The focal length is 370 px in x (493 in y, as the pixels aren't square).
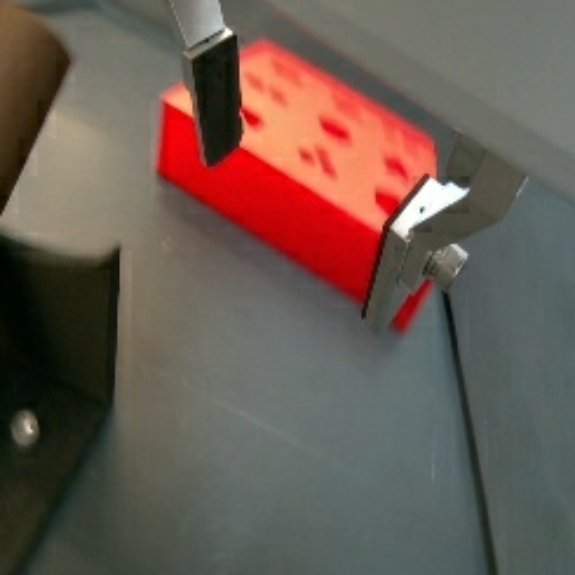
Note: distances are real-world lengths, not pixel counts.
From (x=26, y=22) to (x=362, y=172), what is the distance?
0.248 metres

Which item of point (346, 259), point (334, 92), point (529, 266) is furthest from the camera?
point (334, 92)

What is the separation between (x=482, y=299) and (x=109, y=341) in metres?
0.290

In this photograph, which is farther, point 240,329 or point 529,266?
point 529,266

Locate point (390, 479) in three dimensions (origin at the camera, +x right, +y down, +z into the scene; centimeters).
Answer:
(5.9, 8.3, 21.2)

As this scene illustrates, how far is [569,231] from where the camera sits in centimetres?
31.1

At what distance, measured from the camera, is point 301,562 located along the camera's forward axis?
0.554 feet

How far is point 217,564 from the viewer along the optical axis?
0.156 metres

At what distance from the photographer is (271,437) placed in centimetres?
20.1

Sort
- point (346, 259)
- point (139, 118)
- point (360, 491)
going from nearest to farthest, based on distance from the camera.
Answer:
point (360, 491)
point (346, 259)
point (139, 118)

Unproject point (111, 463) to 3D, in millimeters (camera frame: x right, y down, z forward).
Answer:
(-81, 61, 164)

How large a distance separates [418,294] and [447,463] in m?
0.092

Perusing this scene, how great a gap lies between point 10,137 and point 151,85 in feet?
0.970

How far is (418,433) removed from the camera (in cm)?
24.0

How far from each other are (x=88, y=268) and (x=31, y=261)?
0.085 feet

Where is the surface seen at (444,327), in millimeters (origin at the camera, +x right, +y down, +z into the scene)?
(136, 26, 320)

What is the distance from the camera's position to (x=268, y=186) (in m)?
0.280

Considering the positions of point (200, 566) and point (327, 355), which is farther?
point (327, 355)

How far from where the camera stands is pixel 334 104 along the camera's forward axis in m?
0.403

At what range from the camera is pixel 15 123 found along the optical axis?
0.434 feet

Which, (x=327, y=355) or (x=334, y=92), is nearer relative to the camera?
(x=327, y=355)

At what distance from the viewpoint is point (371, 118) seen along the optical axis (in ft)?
1.382

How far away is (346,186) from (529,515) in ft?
0.647
